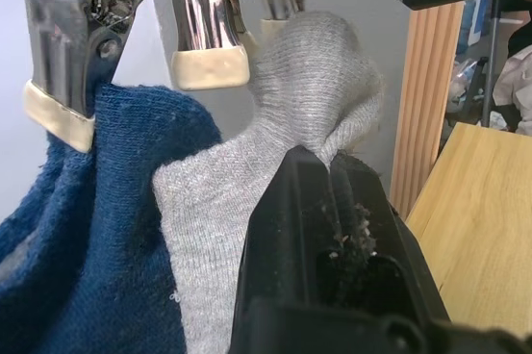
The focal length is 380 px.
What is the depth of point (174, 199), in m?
0.10
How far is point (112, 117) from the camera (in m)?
0.09
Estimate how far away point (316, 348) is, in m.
0.05
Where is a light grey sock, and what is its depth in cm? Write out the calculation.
Location: (295, 104)
Edges: (177, 287), (346, 22)
Apparent size = √((346 − 177)² + (287 − 22)²) = 314 px
Physical size ≈ 8.2 cm
Depth = focal length × physical size / apparent size = 380 × 8.2 / 314 = 9.9 cm
